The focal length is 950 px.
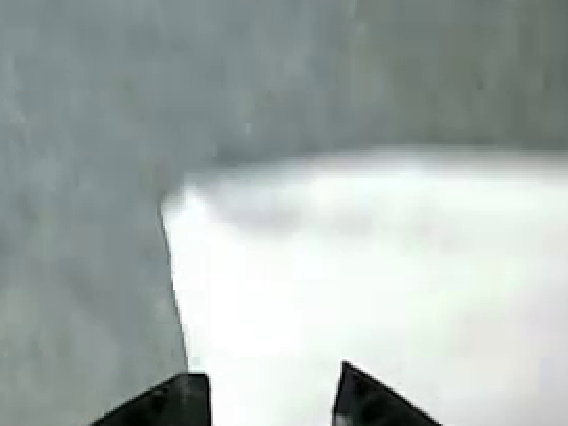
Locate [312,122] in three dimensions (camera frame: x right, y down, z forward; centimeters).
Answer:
(0.6, -2.0, 21.2)

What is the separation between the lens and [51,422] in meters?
0.221

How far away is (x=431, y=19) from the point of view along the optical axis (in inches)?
8.24

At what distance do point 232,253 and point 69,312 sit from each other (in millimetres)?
40

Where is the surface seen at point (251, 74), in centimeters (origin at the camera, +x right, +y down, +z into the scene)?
(-0.7, -3.0, 20.9)

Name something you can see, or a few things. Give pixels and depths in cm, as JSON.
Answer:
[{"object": "white shirt", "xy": [543, 385], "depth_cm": 22.6}]

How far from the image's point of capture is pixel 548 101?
0.702 feet

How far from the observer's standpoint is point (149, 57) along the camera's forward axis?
0.207m

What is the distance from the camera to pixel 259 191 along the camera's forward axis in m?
0.214

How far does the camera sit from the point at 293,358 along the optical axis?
0.221m

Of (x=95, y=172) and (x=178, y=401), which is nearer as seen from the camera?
(x=178, y=401)

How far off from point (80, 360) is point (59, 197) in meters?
0.039

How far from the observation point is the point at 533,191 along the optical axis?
218 mm

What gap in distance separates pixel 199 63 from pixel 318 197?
0.131 feet

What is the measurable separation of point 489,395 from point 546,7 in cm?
8.9

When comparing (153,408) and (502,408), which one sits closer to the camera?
(153,408)

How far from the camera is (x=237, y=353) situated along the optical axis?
0.723 feet
